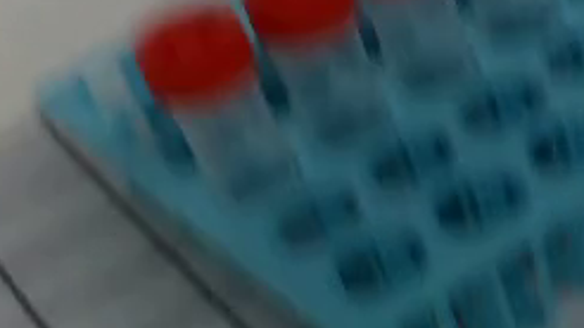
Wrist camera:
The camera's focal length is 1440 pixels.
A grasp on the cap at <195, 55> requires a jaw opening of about 0.029 metres.
